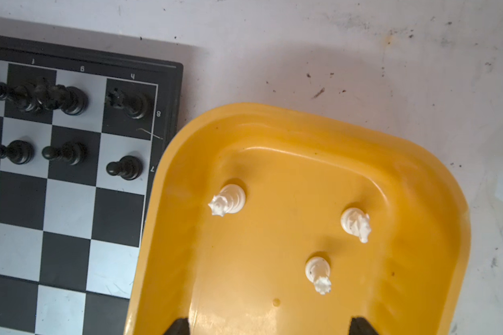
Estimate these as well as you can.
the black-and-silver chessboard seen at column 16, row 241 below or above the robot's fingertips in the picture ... above
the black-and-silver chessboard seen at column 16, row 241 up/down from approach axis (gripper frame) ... down by 37 millimetres
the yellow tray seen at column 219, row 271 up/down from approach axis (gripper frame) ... down by 63 millimetres
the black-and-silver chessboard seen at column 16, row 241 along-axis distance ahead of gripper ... 95 millimetres
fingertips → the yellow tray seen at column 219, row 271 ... 116 millimetres
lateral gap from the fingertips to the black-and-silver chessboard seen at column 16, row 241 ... left by 180 millimetres
